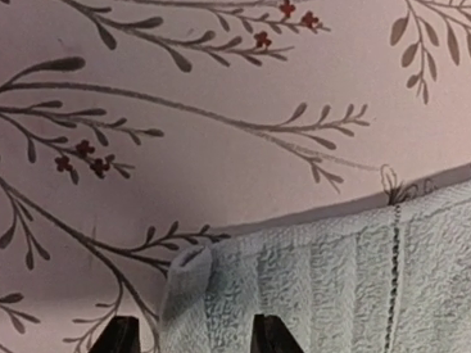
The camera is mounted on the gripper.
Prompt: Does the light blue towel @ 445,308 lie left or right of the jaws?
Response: right

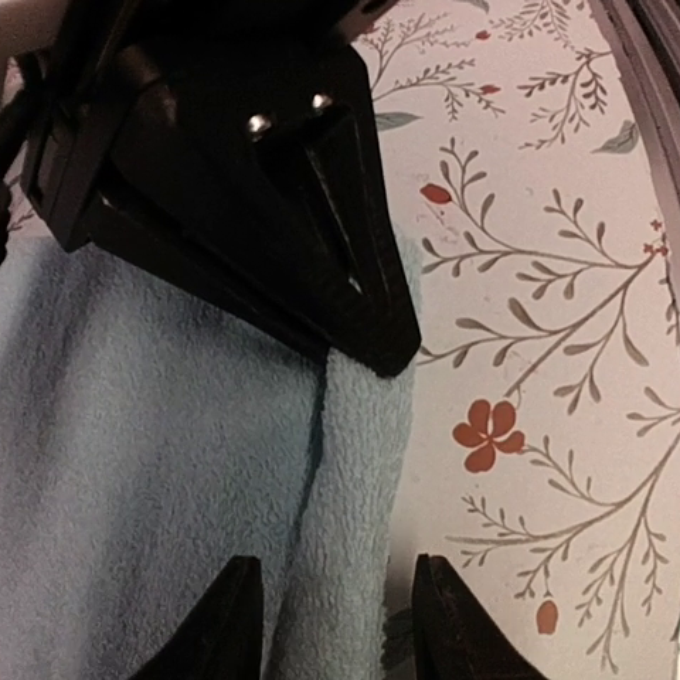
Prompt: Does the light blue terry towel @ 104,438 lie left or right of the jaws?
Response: left

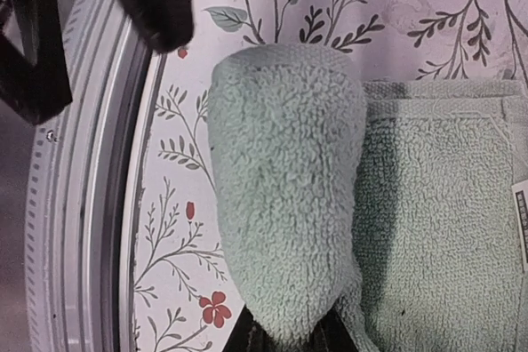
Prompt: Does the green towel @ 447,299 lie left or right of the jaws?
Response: right

